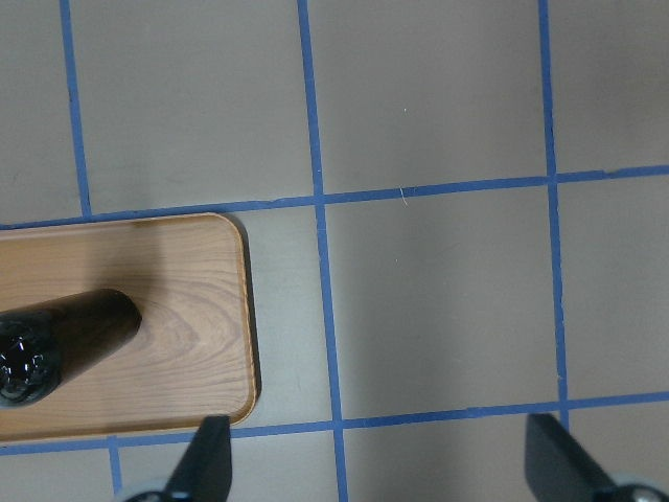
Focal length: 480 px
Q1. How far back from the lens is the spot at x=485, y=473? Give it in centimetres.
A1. 51.9 centimetres

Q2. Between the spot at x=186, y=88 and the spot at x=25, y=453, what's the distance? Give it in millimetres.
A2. 427 millimetres

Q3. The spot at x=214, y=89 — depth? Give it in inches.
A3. 19.5 inches

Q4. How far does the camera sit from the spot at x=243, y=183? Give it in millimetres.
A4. 502 millimetres

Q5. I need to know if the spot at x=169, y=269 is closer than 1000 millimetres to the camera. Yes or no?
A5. yes

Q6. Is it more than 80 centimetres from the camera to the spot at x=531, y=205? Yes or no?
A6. no

